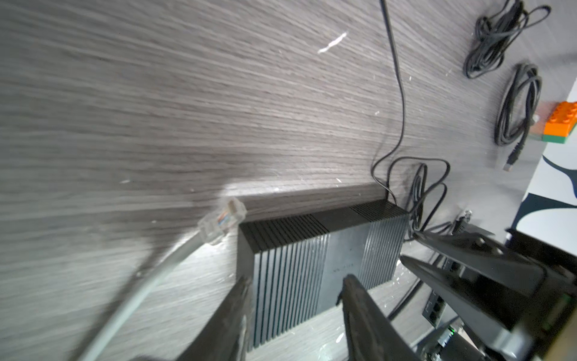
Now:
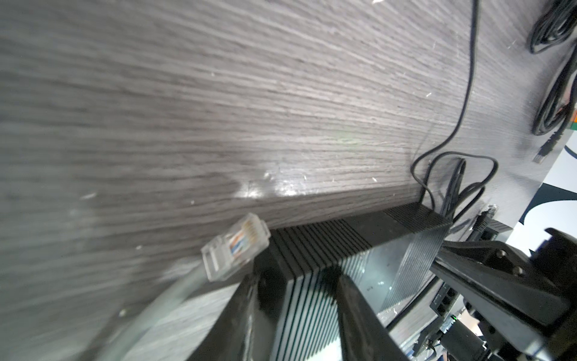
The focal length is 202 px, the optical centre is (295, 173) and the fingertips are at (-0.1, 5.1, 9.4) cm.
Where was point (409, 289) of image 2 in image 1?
[381, 276]
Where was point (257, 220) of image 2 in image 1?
[237, 201]
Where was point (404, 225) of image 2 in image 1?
[363, 216]
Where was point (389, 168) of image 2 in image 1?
[351, 171]
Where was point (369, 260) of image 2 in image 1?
[329, 244]
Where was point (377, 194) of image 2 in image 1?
[343, 192]
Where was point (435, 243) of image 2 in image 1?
[398, 232]
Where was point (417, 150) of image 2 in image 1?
[375, 156]
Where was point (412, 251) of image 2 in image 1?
[373, 239]
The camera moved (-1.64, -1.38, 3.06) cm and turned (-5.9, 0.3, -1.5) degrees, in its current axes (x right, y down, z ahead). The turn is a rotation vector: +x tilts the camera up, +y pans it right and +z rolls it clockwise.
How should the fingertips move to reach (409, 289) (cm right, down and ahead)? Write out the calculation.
Match in image 1: (381, 276)
Lens distortion: small
Corrected for the turn = (381, 276) rotated by (5.9, -0.3, 1.5) degrees = (374, 253)
Shift in y = 253 − 289 = -36 px
Pixels from centre = 253 − 173 = 80 px
Depth = (focal length × move down − pixels from centre × move ahead) ÷ shift = (202 × (-1.38) − 80 × 3.06) ÷ (-36) = (-278.76 − 244.8) ÷ (-36) = -523.56 ÷ (-36) = 14.5 cm
Right of the camera ≈ 8.1 cm
Down from the camera ≈ 7.8 cm
Offset = (right, down, depth) − fingertips = (8.1, 7.8, 14.5) − (-0.1, 5.1, 9.4) = (8.2, 2.7, 5.1) cm
Between the fingers? no
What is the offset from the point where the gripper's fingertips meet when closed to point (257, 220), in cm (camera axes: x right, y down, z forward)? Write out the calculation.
Match in image 1: (237, 201)
Lens distortion: small
Corrected for the turn = (237, 201) rotated by (5.9, -0.3, 1.5) degrees = (236, 179)
Shift in y = 179 − 220 = -41 px
Pixels from centre = 179 − 173 = 6 px
Depth = (focal length × move down − pixels from centre × move ahead) ÷ shift = (202 × (-1.38) − 6 × 3.06) ÷ (-41) = (-278.76 − 18.36) ÷ (-41) = -297.12 ÷ (-41) = 7.2 cm
Right of the camera = (x − centre x) × depth ÷ focal length = (257 − 295) × 7.2 ÷ 202 = -1.4 cm
Down from the camera = (y − centre y) × depth ÷ focal length = (220 − 173) × 7.2 ÷ 202 = 1.7 cm
Offset = (right, down, depth) − fingertips = (-1.4, 1.7, 7.2) − (-0.1, 5.1, 9.4) = (-1.3, -3.4, -2.2) cm
Between the fingers? no
